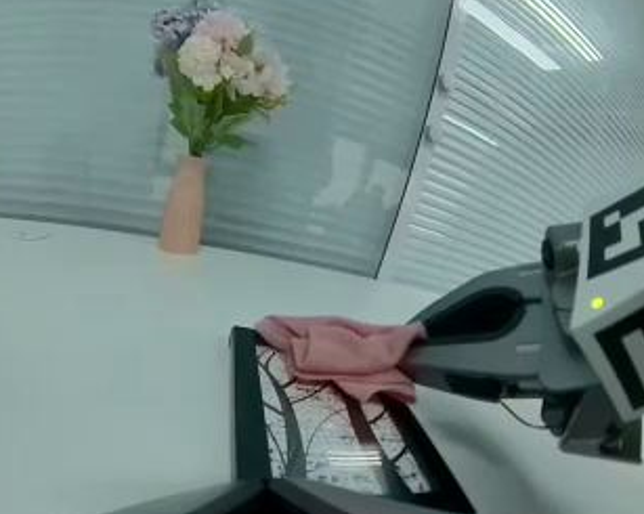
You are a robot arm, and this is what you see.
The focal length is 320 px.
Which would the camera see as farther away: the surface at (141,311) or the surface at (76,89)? When the surface at (141,311) and the surface at (76,89) are compared by camera distance, the farther is the surface at (76,89).
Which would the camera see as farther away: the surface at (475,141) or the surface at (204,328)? When the surface at (475,141) and the surface at (204,328) are compared by camera distance, the farther is the surface at (475,141).
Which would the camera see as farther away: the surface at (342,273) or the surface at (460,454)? When the surface at (342,273) and the surface at (460,454) are compared by camera distance, the farther is the surface at (342,273).
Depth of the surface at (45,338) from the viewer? Seen from the camera, the surface at (45,338) lies at a depth of 0.145 m.
